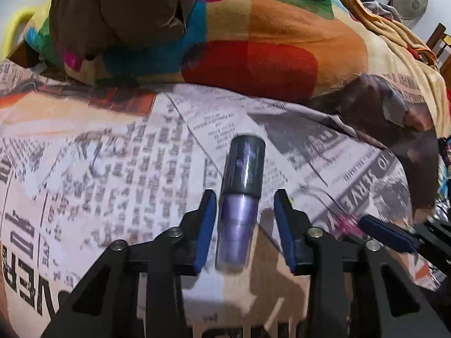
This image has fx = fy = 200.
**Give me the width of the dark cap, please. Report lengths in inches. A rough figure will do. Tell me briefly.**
Best guess: 1 inch.

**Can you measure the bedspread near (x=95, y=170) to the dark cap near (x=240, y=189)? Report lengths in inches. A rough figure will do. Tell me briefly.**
About 4 inches.

